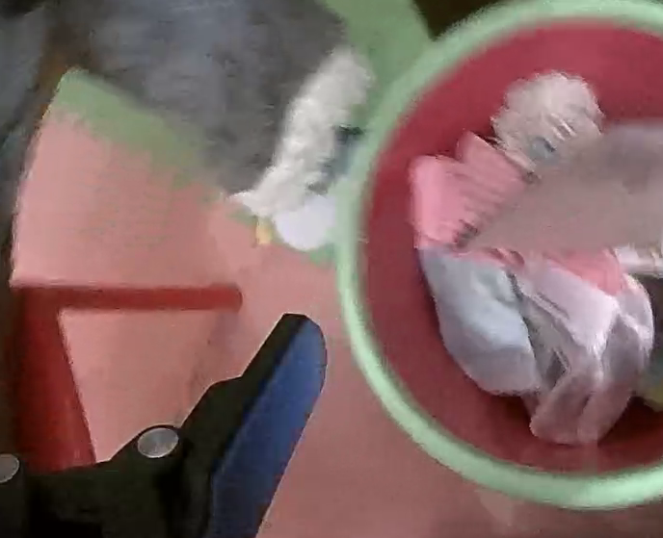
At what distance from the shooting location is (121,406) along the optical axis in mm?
666

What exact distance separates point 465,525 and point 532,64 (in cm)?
36.5

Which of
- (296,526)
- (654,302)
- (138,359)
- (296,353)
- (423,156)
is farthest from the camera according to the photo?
(138,359)

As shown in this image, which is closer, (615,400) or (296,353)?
(296,353)

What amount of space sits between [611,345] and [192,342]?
1.508 feet

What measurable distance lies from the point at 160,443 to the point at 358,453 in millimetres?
445

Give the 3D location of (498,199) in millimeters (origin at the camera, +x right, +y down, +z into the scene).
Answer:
(88, -36, 300)

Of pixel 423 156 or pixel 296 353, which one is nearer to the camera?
pixel 296 353

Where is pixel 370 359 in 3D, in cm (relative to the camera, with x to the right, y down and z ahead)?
(1.7, 4.2, 27.4)

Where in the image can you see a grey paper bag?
(602, 193)

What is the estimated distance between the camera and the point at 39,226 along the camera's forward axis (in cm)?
80.0

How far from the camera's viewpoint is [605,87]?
28.9cm

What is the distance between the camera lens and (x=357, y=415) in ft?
1.68

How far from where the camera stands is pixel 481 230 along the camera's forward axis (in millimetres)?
292

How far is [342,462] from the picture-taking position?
515mm

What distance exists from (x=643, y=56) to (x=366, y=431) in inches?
14.76

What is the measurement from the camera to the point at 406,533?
0.48 meters

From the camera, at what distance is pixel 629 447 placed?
0.27 metres
